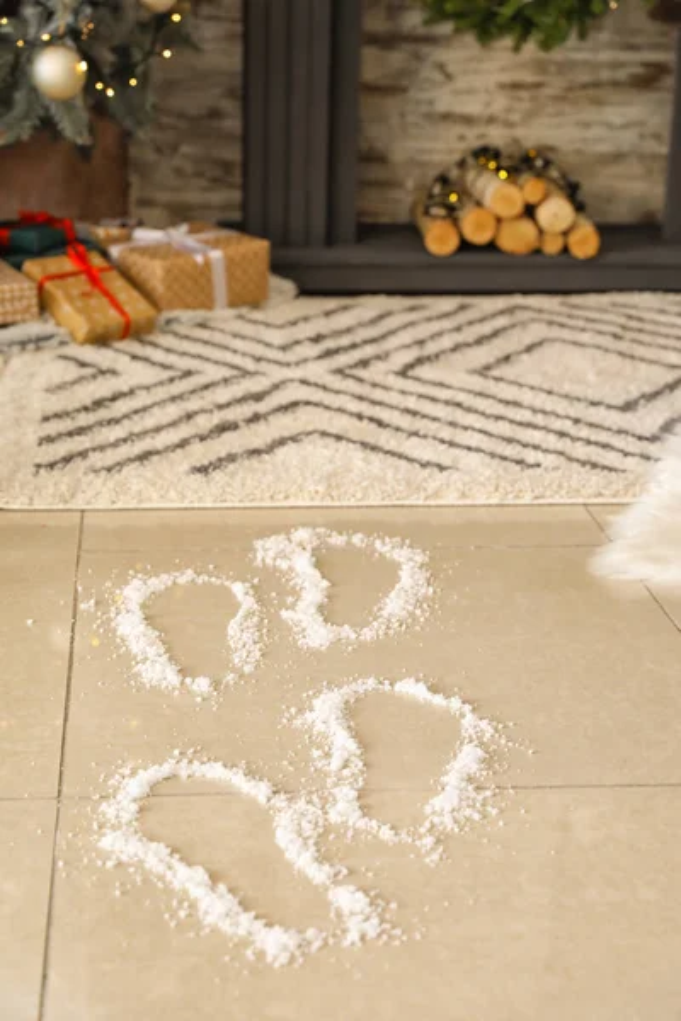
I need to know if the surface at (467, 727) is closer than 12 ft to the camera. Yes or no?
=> yes
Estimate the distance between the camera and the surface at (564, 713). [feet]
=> I'd estimate 8.7 ft.
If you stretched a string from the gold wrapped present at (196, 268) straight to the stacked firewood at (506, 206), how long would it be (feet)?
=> My estimate is 2.4 ft.
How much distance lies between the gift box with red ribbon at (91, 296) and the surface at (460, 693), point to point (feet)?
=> 4.9 ft or so.
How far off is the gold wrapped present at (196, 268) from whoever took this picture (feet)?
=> It's about 13.2 ft away.
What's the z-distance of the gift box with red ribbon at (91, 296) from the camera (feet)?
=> Close to 12.8 ft.
